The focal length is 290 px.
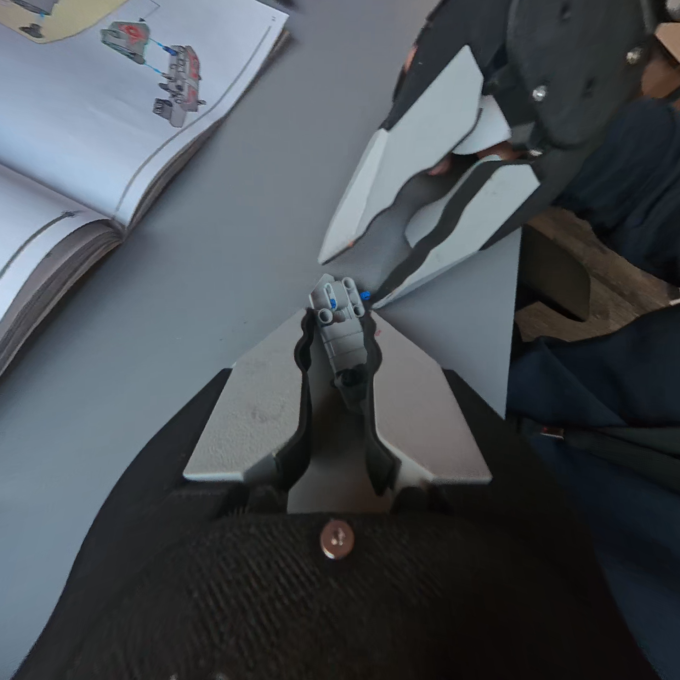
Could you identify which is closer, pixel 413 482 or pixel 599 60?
pixel 413 482

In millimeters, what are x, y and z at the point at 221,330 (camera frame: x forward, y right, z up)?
(137, -57, 5)

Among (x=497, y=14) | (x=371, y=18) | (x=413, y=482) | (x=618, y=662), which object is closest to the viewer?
(x=618, y=662)

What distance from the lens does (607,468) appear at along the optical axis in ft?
0.68

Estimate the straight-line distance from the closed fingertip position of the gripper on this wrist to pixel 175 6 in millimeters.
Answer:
213

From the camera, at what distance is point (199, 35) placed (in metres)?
0.17

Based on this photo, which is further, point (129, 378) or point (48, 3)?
point (48, 3)

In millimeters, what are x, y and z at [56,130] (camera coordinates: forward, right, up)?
(122, -121, 89)

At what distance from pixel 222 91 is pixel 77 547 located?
0.764 feet

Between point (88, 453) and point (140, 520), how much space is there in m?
0.08

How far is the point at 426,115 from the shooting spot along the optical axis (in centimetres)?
11.9

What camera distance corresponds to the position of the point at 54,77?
12.9cm

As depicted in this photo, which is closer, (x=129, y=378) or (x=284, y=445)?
(x=284, y=445)

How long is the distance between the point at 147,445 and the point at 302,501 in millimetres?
83

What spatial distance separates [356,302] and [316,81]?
0.568 feet

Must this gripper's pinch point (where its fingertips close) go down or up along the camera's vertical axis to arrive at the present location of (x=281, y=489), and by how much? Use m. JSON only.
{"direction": "down", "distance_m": 0.054}

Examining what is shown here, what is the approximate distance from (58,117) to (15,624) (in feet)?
0.62

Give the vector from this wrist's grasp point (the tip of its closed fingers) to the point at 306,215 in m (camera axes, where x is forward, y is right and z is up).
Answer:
(0.020, -0.020, 0.060)

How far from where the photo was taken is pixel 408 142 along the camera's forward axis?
0.401 feet

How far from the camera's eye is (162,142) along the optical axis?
0.454 feet

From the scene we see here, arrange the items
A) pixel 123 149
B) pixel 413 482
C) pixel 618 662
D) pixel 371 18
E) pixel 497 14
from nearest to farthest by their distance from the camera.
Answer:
pixel 618 662, pixel 413 482, pixel 497 14, pixel 123 149, pixel 371 18

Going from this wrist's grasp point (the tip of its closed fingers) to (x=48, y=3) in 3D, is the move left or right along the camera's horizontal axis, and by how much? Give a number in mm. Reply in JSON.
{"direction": "left", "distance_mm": 148}

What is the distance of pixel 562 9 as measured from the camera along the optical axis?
10.8 cm

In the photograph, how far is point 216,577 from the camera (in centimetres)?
4.5

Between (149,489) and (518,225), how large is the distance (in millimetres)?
186

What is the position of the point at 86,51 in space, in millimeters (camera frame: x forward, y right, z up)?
(144, -128, 145)

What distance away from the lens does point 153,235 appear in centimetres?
13.6
